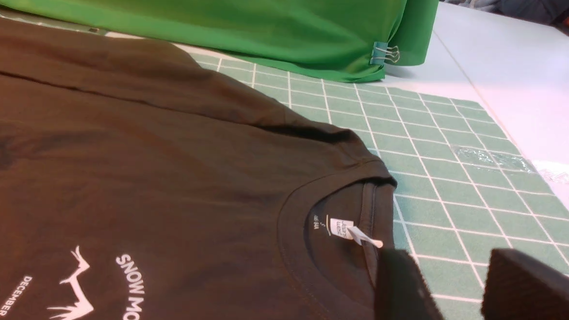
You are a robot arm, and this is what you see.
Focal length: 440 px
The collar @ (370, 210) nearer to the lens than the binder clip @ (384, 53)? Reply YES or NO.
YES
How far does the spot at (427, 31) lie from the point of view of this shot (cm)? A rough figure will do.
66 cm
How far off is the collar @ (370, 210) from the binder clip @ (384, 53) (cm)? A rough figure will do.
35 cm
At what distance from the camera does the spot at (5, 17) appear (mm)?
619 mm
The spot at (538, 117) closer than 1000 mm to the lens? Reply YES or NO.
YES
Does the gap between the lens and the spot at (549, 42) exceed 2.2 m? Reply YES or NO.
NO
